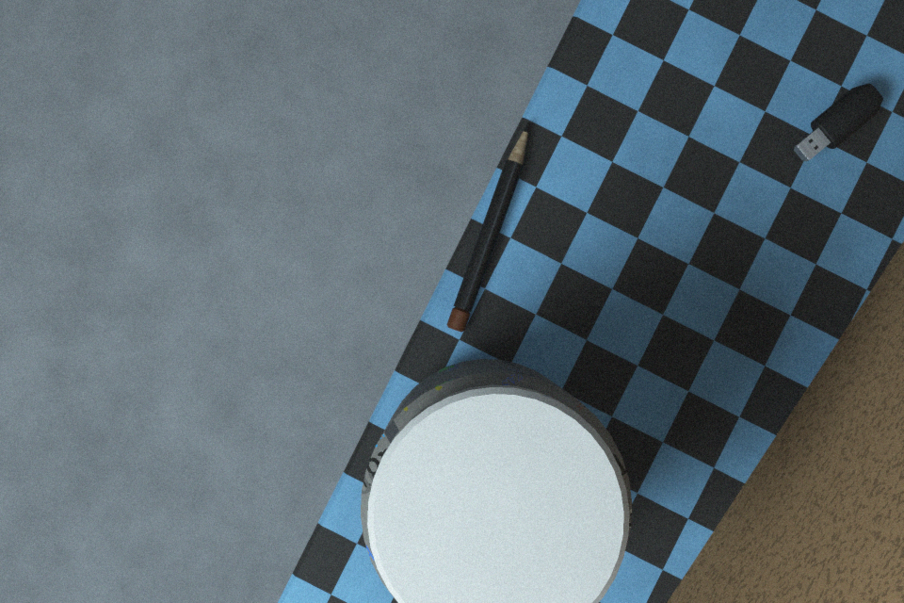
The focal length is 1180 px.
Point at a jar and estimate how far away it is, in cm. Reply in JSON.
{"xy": [495, 492], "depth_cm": 36.6}
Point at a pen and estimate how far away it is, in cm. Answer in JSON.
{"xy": [488, 236], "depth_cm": 49.2}
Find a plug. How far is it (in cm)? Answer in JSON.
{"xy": [840, 121], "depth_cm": 48.9}
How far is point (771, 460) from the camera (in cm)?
48.5
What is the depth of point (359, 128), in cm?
122.0
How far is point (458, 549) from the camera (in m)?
0.366
